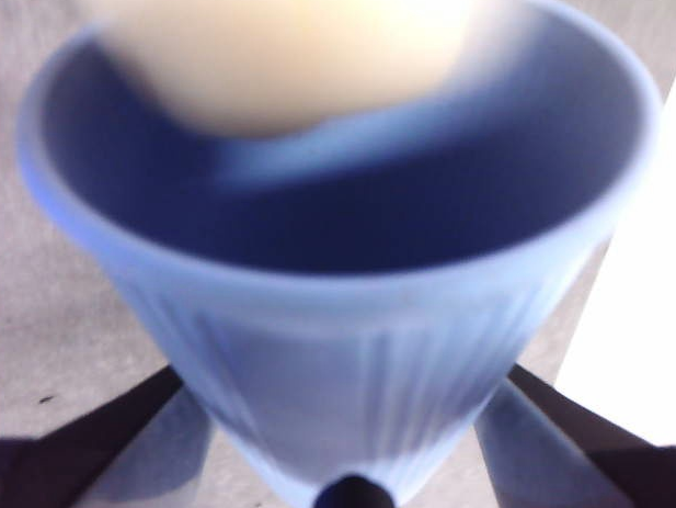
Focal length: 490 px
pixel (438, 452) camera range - 9.5 centimetres.
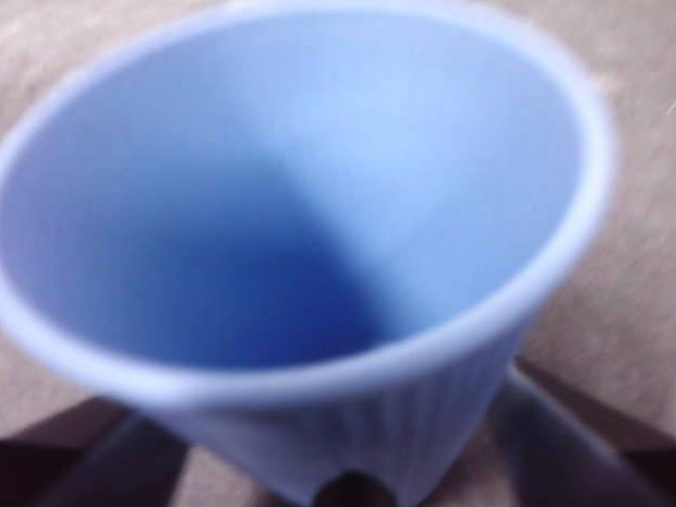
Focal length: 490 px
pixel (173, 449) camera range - 10.7 centimetres.
